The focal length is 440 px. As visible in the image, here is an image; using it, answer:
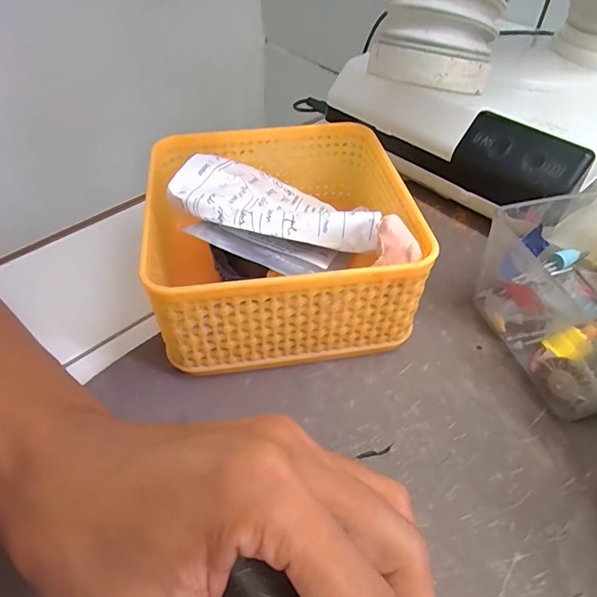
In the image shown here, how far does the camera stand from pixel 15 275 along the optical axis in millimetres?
300

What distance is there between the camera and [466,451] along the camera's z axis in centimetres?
20.1

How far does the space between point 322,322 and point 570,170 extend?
0.564 ft

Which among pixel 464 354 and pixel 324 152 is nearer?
pixel 464 354

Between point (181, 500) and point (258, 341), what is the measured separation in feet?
0.323

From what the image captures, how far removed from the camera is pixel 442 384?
0.735 ft

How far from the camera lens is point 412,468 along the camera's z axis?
0.195 metres

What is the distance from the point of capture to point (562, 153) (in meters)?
0.257

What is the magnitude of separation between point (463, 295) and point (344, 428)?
0.113m

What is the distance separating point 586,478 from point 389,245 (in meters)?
0.132

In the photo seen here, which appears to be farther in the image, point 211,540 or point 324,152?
point 324,152

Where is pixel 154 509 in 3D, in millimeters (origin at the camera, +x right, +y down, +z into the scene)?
(-39, 56, 119)

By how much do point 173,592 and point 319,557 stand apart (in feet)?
0.138

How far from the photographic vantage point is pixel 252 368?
22.2cm

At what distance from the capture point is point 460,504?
0.186 meters

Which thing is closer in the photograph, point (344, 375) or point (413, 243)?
point (413, 243)

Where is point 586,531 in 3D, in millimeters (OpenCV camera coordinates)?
(116, 94, 179)

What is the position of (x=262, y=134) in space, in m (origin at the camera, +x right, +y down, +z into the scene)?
(-0.021, -0.098, 0.265)

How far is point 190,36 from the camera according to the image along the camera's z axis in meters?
0.520

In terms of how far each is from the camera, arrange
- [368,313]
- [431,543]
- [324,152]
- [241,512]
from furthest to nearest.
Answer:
1. [324,152]
2. [368,313]
3. [431,543]
4. [241,512]

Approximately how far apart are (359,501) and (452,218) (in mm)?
233

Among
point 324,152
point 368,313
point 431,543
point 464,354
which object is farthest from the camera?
point 324,152

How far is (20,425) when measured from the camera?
15.0 cm
